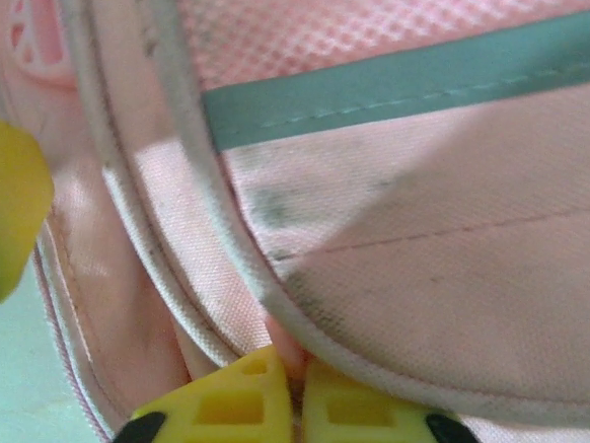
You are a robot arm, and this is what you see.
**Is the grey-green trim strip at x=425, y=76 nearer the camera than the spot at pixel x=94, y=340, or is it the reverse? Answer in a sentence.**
The grey-green trim strip at x=425, y=76 and the spot at pixel x=94, y=340 differ in depth, and the closer of them is the grey-green trim strip at x=425, y=76.

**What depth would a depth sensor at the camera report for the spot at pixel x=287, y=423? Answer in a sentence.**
The scene depth at the spot at pixel x=287, y=423 is 6.2 cm.

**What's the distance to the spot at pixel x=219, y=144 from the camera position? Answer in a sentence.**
The image puts the spot at pixel x=219, y=144 at a depth of 7.2 cm.

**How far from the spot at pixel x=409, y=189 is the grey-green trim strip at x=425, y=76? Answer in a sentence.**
From the grey-green trim strip at x=425, y=76 to the spot at pixel x=409, y=189 it is 1.9 cm.

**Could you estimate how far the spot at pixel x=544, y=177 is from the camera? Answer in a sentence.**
The depth of the spot at pixel x=544, y=177 is 7.0 cm.

